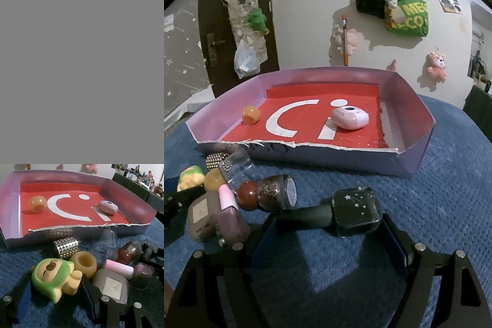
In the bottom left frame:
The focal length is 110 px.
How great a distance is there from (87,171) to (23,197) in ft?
4.434

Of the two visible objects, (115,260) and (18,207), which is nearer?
(115,260)

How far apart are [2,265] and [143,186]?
5.770 feet

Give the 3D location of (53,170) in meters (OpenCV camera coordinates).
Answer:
(-0.068, -0.214, 0.265)

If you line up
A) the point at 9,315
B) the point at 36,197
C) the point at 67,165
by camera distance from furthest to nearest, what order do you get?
1. the point at 67,165
2. the point at 36,197
3. the point at 9,315

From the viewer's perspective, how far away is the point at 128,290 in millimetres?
124

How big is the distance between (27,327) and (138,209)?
1.107 feet

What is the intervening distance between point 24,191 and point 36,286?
0.276 metres

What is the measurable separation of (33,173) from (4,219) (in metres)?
0.201

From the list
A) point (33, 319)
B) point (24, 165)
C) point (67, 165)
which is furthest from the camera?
point (67, 165)

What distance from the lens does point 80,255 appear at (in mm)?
140

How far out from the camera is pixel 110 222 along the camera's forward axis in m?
0.253

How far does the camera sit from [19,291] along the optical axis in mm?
76

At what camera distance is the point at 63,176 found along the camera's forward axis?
29.0 cm

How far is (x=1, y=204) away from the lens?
0.398ft

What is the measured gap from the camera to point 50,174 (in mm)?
271

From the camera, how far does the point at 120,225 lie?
0.178 meters

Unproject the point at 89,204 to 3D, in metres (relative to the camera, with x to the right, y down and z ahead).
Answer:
(0.022, -0.111, 0.296)

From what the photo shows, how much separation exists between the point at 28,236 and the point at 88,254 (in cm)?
7.6

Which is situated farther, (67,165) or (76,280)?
(67,165)

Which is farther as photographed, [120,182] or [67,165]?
[120,182]

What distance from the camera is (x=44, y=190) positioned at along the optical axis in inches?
11.24

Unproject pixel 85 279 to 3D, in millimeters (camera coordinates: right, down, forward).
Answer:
(4, 31, 105)
